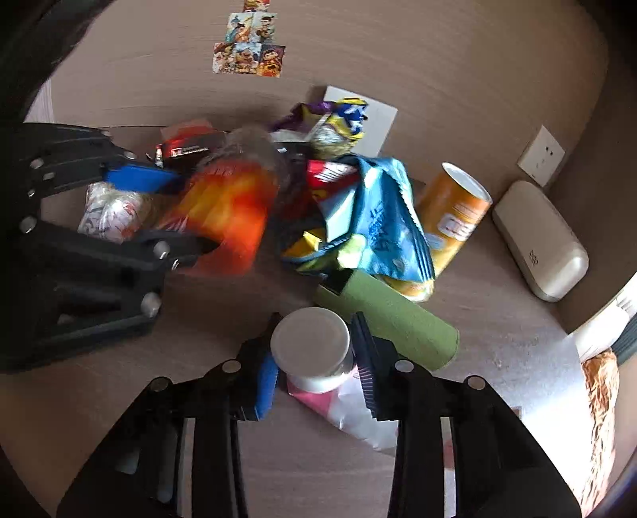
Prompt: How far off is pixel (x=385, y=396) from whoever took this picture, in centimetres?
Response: Estimated at 6.8 centimetres.

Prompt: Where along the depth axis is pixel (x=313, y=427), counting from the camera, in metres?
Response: Close to 0.100 metres.

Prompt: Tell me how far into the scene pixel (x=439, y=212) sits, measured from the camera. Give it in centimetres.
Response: Its depth is about 12.3 centimetres.

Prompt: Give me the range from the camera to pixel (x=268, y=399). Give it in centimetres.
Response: Close to 7.4 centimetres.

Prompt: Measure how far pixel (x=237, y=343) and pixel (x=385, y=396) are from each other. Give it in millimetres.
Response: Roughly 81 millimetres in a straight line.

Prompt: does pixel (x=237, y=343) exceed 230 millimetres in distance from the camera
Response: no

